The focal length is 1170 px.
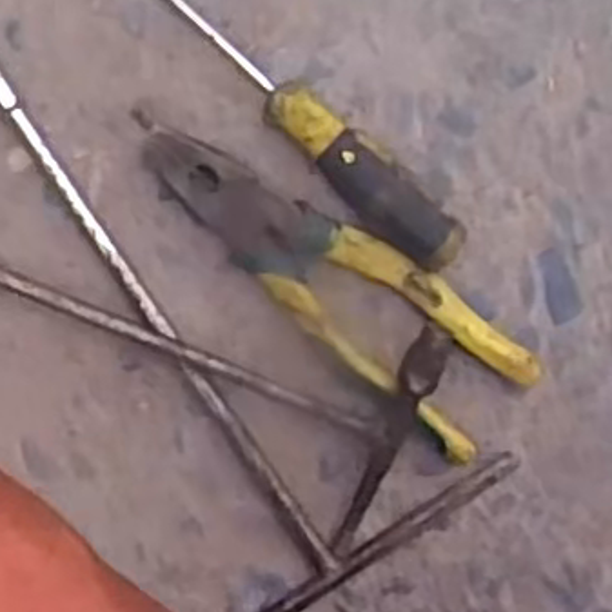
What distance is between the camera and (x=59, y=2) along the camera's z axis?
50.1 centimetres

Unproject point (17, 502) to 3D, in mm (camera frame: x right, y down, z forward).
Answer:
(-60, 41, 247)

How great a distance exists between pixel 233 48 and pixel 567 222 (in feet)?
0.534

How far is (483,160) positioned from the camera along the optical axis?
1.670ft

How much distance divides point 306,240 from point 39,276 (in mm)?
116

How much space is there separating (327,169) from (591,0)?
0.139m

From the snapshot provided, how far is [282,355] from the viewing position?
506mm

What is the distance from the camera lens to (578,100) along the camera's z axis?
1.664 ft

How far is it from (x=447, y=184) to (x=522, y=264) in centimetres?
4.8

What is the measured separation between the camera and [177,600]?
0.526 metres

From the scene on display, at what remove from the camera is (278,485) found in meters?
0.515

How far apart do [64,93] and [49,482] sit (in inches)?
6.58

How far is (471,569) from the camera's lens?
523 mm

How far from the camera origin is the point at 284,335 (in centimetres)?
50.4

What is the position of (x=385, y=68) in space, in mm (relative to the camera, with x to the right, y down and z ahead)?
(35, -102, 505)

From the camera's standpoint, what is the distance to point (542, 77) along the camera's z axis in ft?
1.662

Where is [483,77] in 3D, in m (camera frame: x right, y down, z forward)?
(0.077, -0.099, 0.504)

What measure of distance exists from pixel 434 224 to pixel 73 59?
0.168 meters
